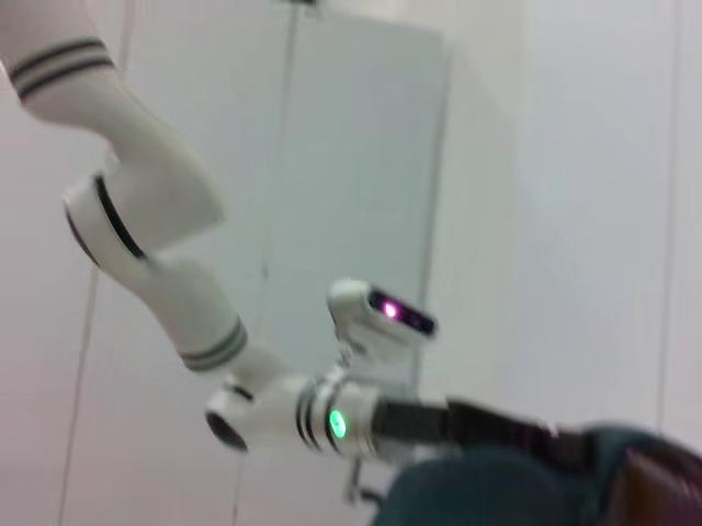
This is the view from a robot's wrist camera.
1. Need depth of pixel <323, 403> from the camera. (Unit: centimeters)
About 49.5 cm
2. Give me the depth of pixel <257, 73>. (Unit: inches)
About 51.0 in
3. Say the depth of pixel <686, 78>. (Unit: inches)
About 27.9 in
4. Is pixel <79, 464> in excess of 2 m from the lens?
No
